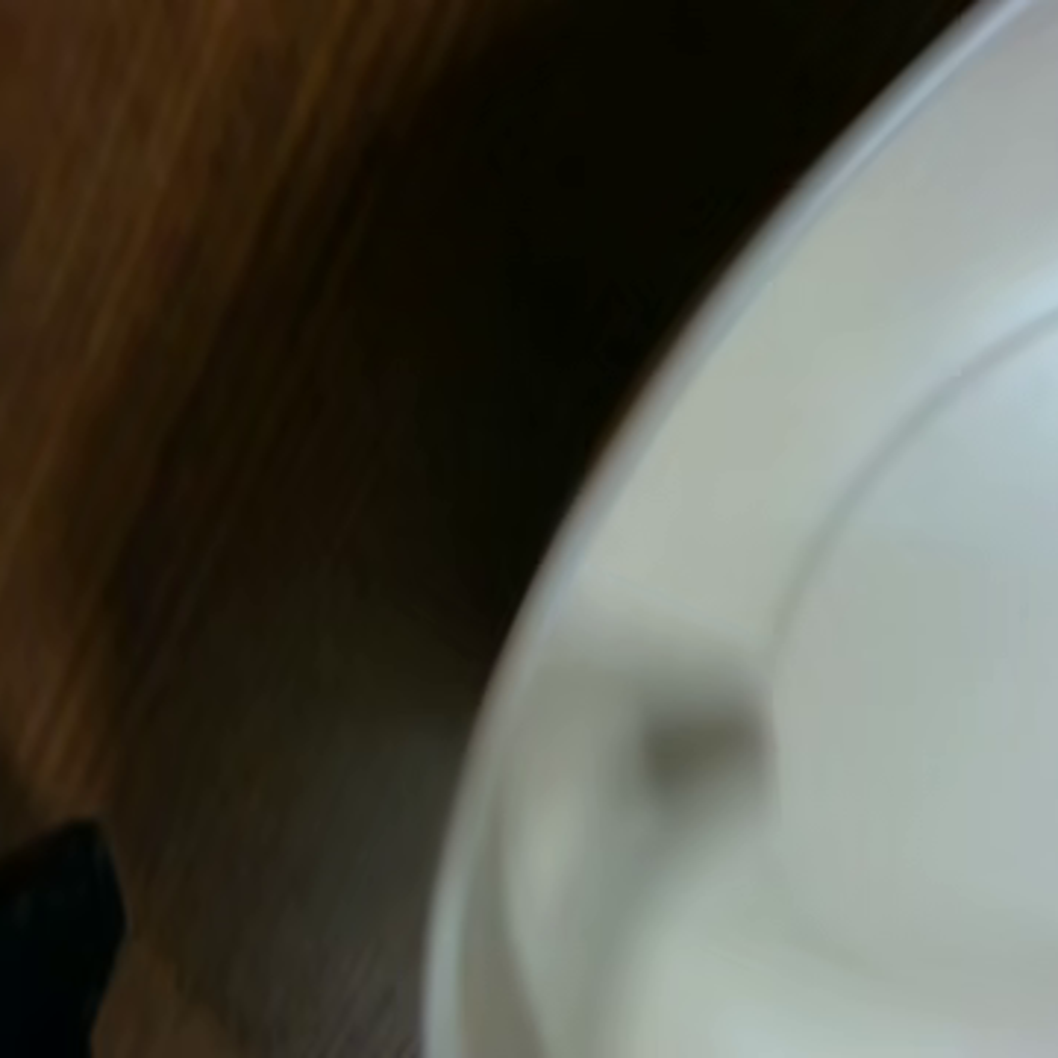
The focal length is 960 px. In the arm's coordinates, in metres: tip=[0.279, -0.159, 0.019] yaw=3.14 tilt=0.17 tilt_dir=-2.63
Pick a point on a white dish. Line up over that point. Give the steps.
White dish: pixel (1038, 553)
Spot straight below the gripper: (541, 719)
Offset right in the picture ≈ 0.067 m
Offset up in the picture ≈ 0.019 m
Picture right, in the arm's axes = (cos(yaw), sin(yaw)) = (cos(3.14), sin(3.14)) = (-1.000, 0.002)
Picture up, in the arm's axes = (-sin(yaw), cos(yaw)) = (-0.002, -1.000)
Move = offset right × picture right + offset up × picture up = 0.067 × (-1.000, 0.002) + 0.019 × (-0.002, -1.000) = (-0.067, -0.019) m
Goal = tip + move = (0.279, -0.159) + (-0.067, -0.019) = (0.212, -0.178) m
Distance to move = √((-0.067)² + (-0.019)²) = 0.070 m
Lined up to begin with (within 0.02 m)? 0.070 ≥ 0.02, so no
